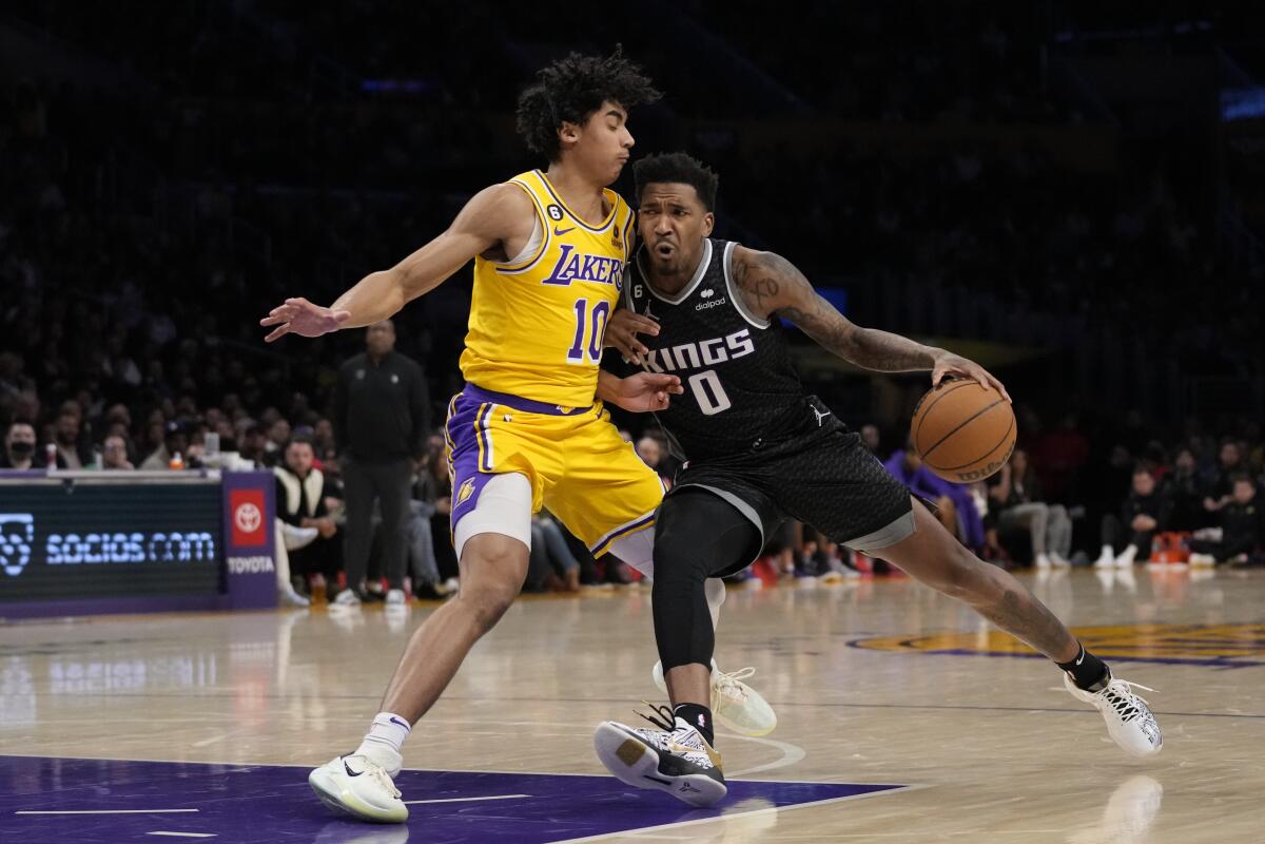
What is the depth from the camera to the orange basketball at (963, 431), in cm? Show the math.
Opposite edges: (909, 433), (1017, 433)
True span across the line of sight ≈ 29.3 cm
Span in pixels = 1017 - 909 = 108 px
Focal length ≈ 1860 px
Depth = focal length × true span / span in pixels = 1860 × 29.3 / 108 = 504.6 cm
